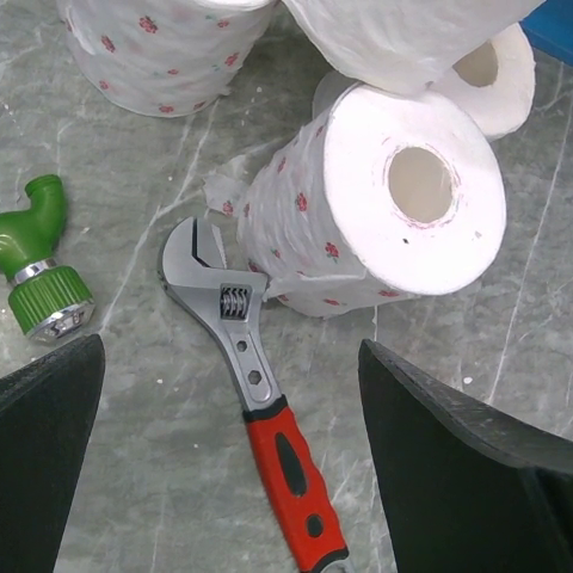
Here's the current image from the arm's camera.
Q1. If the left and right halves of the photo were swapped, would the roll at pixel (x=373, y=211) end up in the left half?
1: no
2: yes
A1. 2

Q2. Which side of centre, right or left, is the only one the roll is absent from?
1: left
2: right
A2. 1

